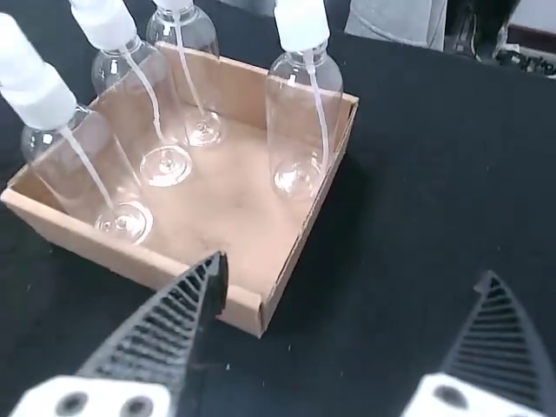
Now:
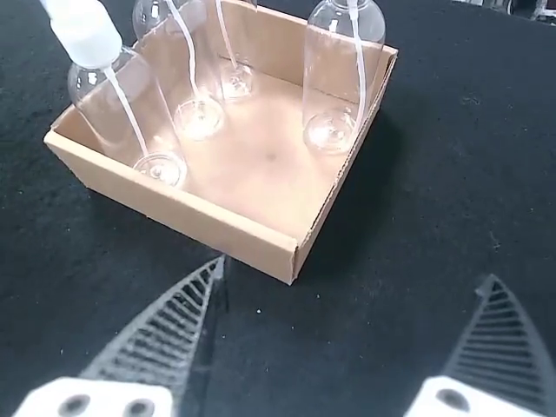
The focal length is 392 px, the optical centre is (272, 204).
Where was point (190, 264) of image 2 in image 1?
hidden
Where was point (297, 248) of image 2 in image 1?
[262, 304]
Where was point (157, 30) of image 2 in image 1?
[117, 86]
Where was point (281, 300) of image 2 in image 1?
[250, 354]
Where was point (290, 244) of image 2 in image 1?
[255, 300]
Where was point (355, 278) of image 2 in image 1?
[326, 327]
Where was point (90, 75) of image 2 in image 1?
[44, 136]
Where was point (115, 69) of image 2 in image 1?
[72, 128]
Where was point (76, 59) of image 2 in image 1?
[29, 122]
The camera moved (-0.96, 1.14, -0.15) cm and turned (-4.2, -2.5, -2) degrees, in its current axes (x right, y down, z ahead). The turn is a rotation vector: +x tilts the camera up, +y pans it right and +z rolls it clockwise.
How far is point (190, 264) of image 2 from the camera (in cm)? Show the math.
In image 1: hidden, so can't triangulate
Depth ≈ 23.4 cm
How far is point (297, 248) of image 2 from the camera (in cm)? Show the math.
In image 1: (262, 304)
Lens distortion: small
With the camera's turn undone = (262, 304) rotated by (4.2, 2.5, 2) degrees = (276, 274)
Disparity in y = 274 - 248 = 26 px
Pixels from centre = 274 - 204 = 70 px
Depth = (focal length * move down - pixels from centre * move ahead) / disparity = (392 * 1.14 - 70 * (-0.15)) / 26 = (446.88 - (-10.5)) / 26 = 457.38 / 26 = 17.6 cm
